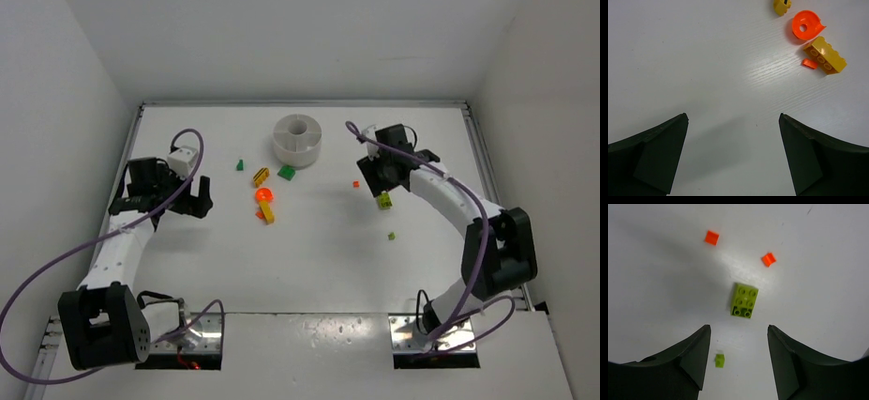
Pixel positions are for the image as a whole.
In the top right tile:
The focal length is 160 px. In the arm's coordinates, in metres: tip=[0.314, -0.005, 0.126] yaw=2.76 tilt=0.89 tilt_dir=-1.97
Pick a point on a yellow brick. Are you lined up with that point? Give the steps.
Yellow brick: at (824, 54)
Where the gripper would land if it went straight down: (734, 110)
Gap right in the picture ≈ 0.142 m
Gap up in the picture ≈ 0.087 m
Picture right, in the arm's axes = (cos(yaw), sin(yaw)) = (cos(2.76), sin(2.76)) = (-0.928, 0.372)
Picture up, in the arm's axes = (-sin(yaw), cos(yaw)) = (-0.372, -0.928)
Move = gap right × picture right + gap up × picture up = 0.142 × (-0.928, 0.372) + 0.087 × (-0.372, -0.928) = (-0.164, -0.028) m
New position = tip + move = (0.314, -0.005) + (-0.164, -0.028) = (0.150, -0.033) m
Length of the move = √((-0.164)² + (-0.028)²) = 0.166 m
Lined up (within 0.02 m)? 0.166 ≥ 0.02, so no
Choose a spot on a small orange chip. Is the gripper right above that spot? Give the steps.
Small orange chip: at (810, 63)
Where the gripper would land if it went straight down: (734, 110)
Gap right in the picture ≈ 0.129 m
Gap up in the picture ≈ 0.079 m
Picture right, in the arm's axes = (cos(yaw), sin(yaw)) = (cos(2.76), sin(2.76)) = (-0.928, 0.372)
Picture up, in the arm's axes = (-sin(yaw), cos(yaw)) = (-0.372, -0.928)
Move = gap right × picture right + gap up × picture up = 0.129 × (-0.928, 0.372) + 0.079 × (-0.372, -0.928) = (-0.149, -0.025) m
New position = tip + move = (0.314, -0.005) + (-0.149, -0.025) = (0.165, -0.030) m
Length of the move = √((-0.149)² + (-0.025)²) = 0.151 m
Lined up (within 0.02 m)? 0.151 ≥ 0.02, so no
